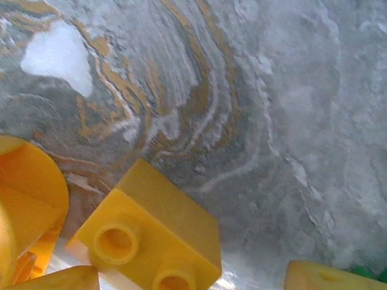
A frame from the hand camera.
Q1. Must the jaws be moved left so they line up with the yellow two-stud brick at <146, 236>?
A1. yes

